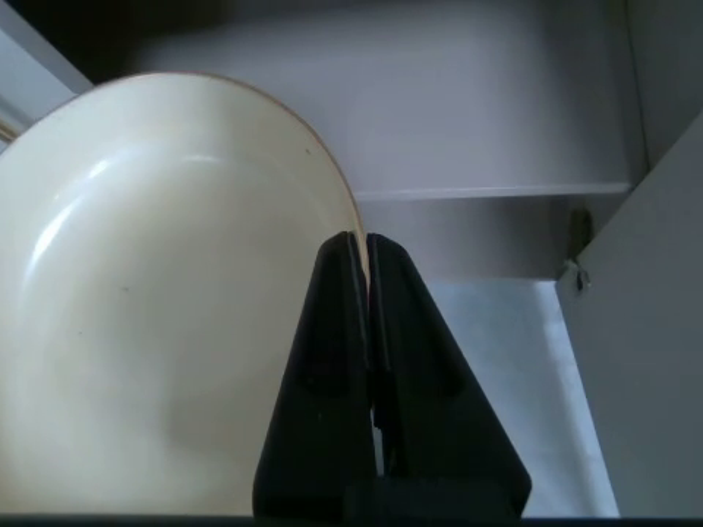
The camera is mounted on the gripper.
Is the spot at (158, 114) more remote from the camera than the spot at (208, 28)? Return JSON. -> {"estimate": false}
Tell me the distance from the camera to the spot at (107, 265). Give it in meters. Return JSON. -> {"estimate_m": 0.159}
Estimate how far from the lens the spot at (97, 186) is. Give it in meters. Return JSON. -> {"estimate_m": 0.160}
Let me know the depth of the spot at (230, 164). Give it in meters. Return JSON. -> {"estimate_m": 0.156}
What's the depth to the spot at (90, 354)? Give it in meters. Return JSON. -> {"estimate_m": 0.153}
